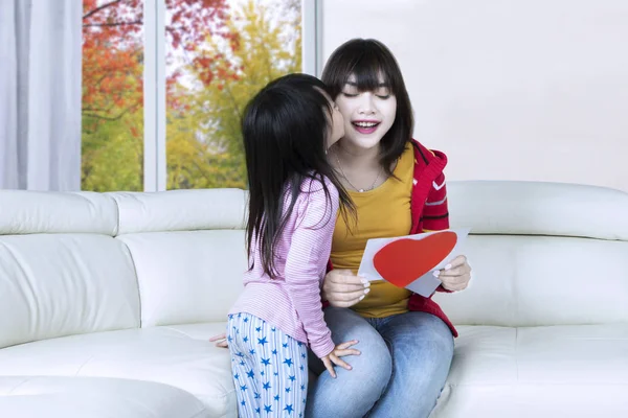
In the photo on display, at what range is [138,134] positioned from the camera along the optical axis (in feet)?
15.1

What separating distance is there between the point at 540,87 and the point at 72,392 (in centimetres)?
249

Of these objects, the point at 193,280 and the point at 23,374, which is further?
the point at 193,280

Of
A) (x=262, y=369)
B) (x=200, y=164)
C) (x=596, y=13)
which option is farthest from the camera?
(x=200, y=164)

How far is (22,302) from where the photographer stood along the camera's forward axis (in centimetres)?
204

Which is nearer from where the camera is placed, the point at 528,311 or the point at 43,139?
the point at 528,311

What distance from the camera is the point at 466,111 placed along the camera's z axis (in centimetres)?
347

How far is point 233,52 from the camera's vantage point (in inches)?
184

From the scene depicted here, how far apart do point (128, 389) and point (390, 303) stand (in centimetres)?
63

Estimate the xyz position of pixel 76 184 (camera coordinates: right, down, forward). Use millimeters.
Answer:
(-1079, -112, 3629)

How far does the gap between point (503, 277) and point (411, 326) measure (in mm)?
680

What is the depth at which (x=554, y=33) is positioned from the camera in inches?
131

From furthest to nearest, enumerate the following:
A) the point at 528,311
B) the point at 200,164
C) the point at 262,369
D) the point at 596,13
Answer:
the point at 200,164
the point at 596,13
the point at 528,311
the point at 262,369

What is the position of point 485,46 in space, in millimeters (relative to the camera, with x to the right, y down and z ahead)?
(742, -706, 3459)

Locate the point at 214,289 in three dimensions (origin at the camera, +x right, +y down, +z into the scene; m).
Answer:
(-0.30, 0.24, 2.36)

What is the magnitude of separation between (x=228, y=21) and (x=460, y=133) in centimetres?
183

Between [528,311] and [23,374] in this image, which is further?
[528,311]

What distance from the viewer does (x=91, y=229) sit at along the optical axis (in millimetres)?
2342

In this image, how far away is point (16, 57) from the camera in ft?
11.3

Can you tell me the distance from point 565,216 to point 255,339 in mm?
1194

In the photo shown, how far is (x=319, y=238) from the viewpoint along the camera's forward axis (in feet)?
4.96

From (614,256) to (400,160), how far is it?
2.68ft

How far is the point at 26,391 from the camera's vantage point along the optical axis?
1537mm
